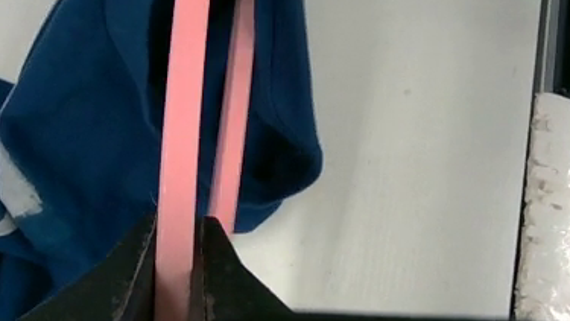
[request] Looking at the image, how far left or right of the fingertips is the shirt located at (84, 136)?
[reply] Left 0.055 metres.
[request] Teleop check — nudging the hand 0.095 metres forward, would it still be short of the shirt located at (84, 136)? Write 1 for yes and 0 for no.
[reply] 1
